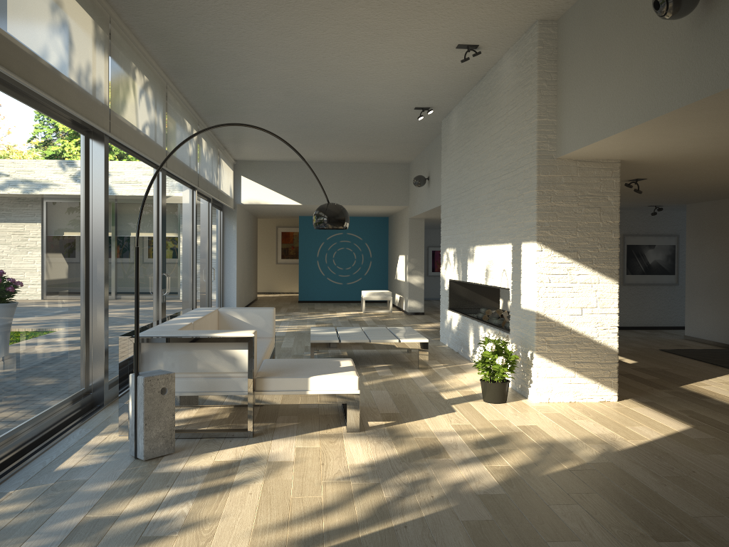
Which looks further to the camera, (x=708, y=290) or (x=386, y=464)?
(x=708, y=290)

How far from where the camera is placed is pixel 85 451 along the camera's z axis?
3730 millimetres

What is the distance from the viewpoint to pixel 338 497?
3031 mm

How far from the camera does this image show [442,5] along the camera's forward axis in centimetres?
474

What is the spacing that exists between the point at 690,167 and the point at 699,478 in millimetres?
3122

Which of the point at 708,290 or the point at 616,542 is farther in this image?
the point at 708,290

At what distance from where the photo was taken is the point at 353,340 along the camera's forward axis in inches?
255

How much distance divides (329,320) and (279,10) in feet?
24.3

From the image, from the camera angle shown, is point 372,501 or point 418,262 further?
point 418,262

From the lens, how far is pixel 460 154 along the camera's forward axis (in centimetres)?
763

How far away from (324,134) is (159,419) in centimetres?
680

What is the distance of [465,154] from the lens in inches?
290

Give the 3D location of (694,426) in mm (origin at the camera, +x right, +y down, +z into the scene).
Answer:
(2273, 1113, 4348)

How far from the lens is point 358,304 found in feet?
51.1

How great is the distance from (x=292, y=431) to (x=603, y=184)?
3099 mm

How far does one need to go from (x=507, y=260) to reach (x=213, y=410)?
2.88 metres

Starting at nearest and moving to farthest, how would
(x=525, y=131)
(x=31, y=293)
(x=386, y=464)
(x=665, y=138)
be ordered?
(x=386, y=464), (x=31, y=293), (x=665, y=138), (x=525, y=131)

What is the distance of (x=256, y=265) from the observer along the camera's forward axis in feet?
55.5

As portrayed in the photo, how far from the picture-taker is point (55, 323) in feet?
13.8

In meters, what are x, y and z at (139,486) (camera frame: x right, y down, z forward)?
(-1.12, 1.11, 3.16)

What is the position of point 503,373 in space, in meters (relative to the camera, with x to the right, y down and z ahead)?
(1.11, 0.86, 5.03)

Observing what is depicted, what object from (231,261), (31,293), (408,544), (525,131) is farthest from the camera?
(231,261)

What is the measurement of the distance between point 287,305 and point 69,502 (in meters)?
12.3
